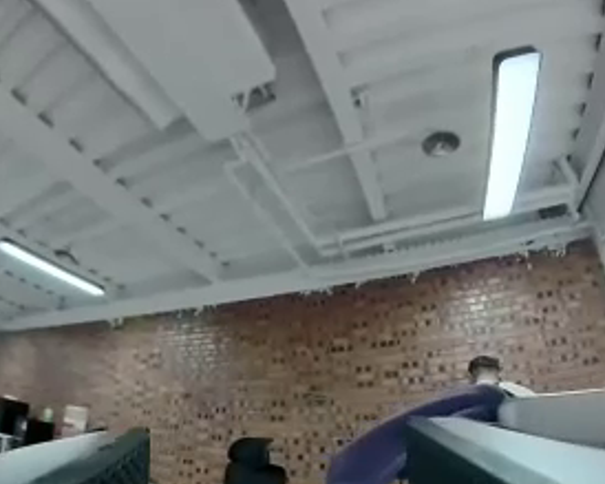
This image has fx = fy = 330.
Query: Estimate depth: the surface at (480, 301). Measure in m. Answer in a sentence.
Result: The camera sees the surface at (480, 301) at a depth of 2.484 meters.
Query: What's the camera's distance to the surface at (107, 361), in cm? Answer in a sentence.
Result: Seen from the camera, the surface at (107, 361) lies at a depth of 365.1 centimeters.
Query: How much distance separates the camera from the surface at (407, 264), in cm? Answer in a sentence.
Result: Measured from the camera, the surface at (407, 264) is 278.7 centimeters away.
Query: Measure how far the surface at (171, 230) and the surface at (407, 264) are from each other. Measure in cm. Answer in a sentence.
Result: The surface at (407, 264) lies at a distance from the surface at (171, 230) of about 213.0 centimeters.
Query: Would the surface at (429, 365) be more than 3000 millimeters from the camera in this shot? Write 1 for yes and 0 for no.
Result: 0
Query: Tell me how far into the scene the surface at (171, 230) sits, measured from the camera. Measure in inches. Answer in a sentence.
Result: In camera coordinates, the surface at (171, 230) has a depth of 115.5 inches.
